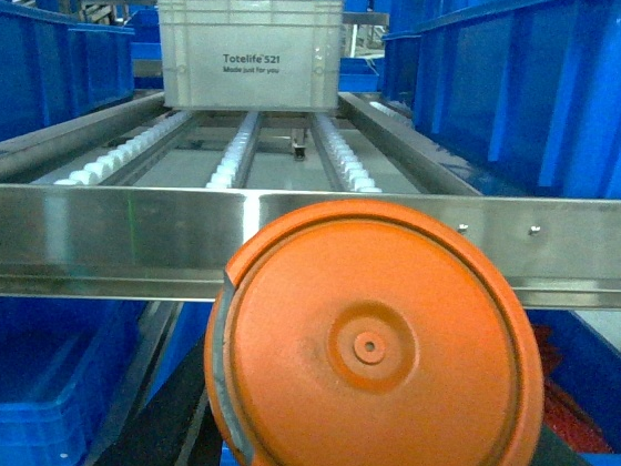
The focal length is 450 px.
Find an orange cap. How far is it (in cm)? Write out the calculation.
Pixel: (373, 358)
Edges: (205, 344), (535, 344)
Apparent span = 535 - 205 = 330 px
Actual span ≈ 4.8 cm
Depth = focal length × actual span / apparent span = 450 × 4.8 / 330 = 6.5 cm
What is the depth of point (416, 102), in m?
0.726
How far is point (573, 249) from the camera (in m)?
0.348
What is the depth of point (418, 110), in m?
0.727
